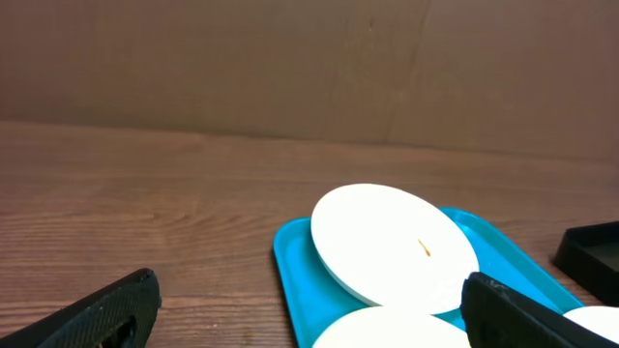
Prompt: How far forward until the jaws are level with the tray located at [301, 281]?
Response: The forward distance from the fingertips along the gripper's axis to the tray located at [301, 281] is 16.4 cm.

